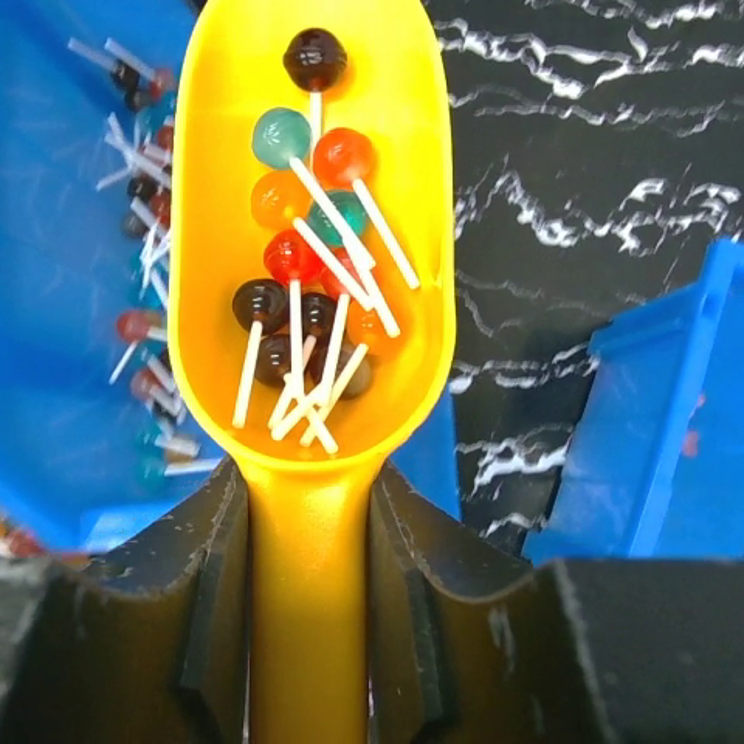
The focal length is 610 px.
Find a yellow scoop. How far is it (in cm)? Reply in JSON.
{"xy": [391, 93], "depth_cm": 13.6}
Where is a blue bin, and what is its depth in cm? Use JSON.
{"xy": [33, 427], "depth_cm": 21.6}
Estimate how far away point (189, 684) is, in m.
0.067
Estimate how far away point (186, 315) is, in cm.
12.4
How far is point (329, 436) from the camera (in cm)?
11.9
